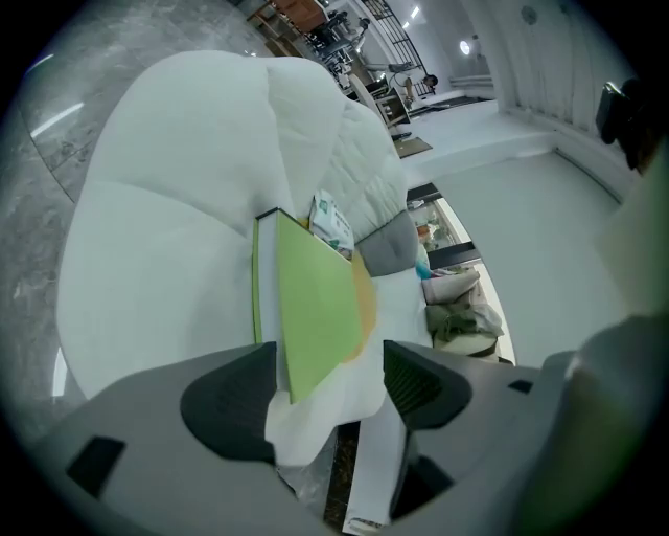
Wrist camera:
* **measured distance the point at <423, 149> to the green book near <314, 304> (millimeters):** 2139
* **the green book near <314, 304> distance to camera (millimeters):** 166
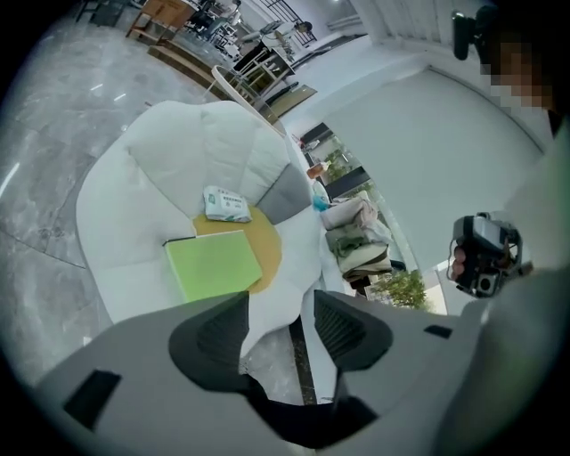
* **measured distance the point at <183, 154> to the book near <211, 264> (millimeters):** 297
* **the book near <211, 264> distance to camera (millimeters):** 279
